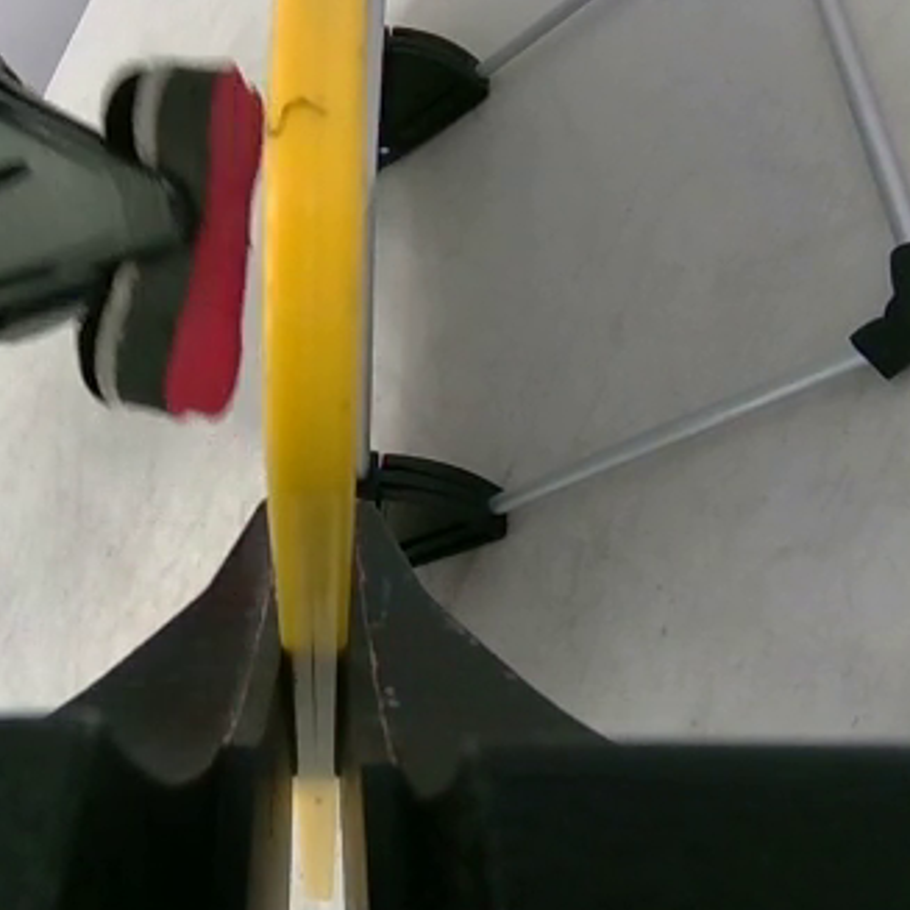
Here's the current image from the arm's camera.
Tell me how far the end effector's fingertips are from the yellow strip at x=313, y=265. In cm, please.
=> 8.1 cm.
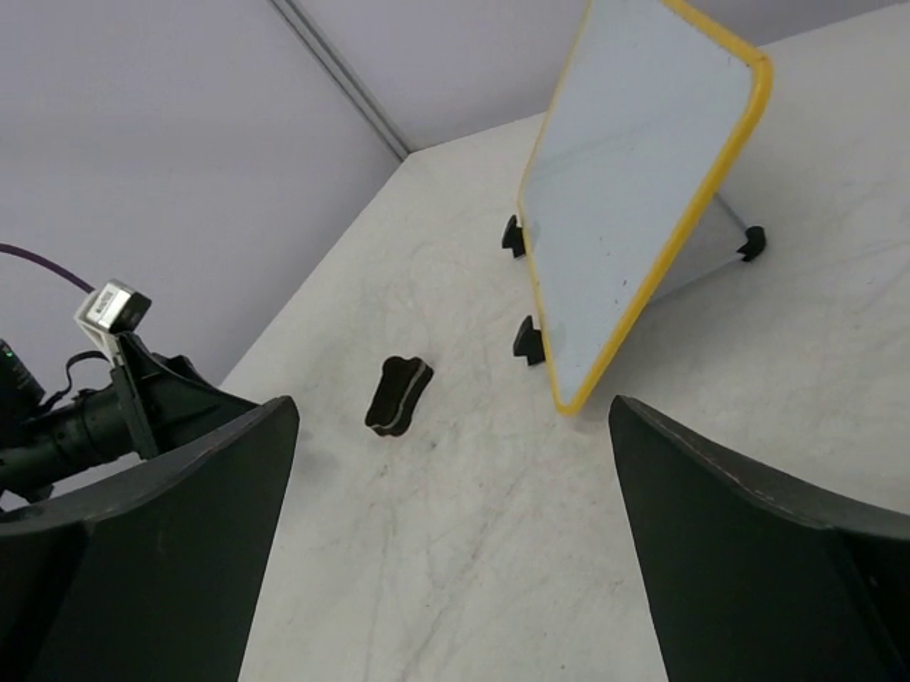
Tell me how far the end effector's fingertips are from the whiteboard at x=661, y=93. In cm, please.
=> 23.1 cm.
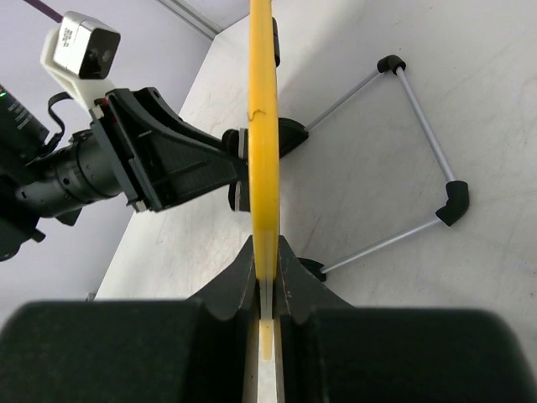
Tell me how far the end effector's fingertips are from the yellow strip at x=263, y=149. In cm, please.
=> 8.2 cm.
